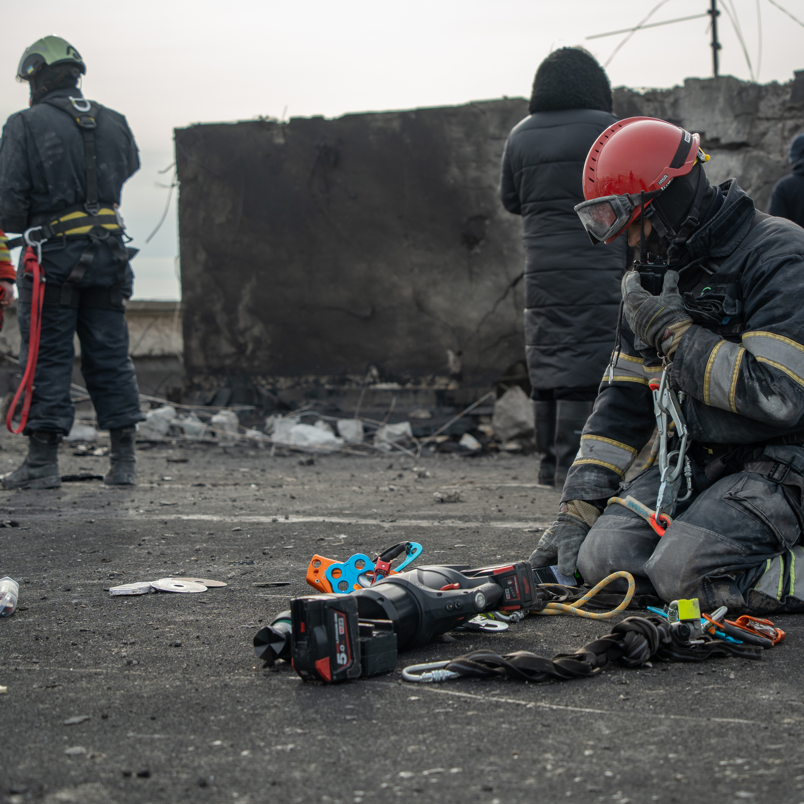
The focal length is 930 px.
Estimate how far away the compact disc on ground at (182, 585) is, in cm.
291.6
